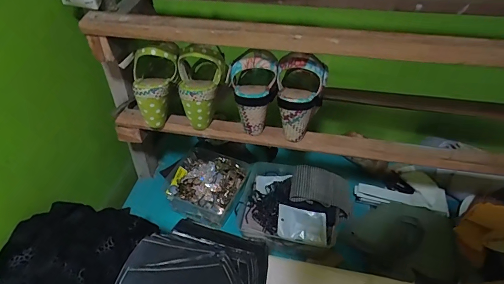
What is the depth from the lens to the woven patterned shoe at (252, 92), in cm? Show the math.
Edge pixels: (252, 49), (251, 135)
Physical size across the view ≈ 14.5 cm
Size in the image = √((252 − 251)² + (135 − 49)²) = 86 px
Focal length ≈ 350 px
Depth = focal length × physical size ÷ size in the image = 350 × 14.5 ÷ 86 = 59.0 cm
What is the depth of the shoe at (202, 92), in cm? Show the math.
Edge pixels: (201, 44), (201, 130)
Physical size across the view ≈ 14.9 cm
Size in the image = 130 − 44 = 86 px
Depth = focal length × physical size ÷ size in the image = 350 × 14.9 ÷ 86 = 60.6 cm
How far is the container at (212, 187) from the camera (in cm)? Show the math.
Edge pixels: (168, 174), (236, 203)
Physical size across the view ≈ 16.8 cm
Size in the image = √((236 − 168)² + (203 − 174)²) = 74 px
Depth = focal length × physical size ÷ size in the image = 350 × 16.8 ÷ 74 = 79.5 cm
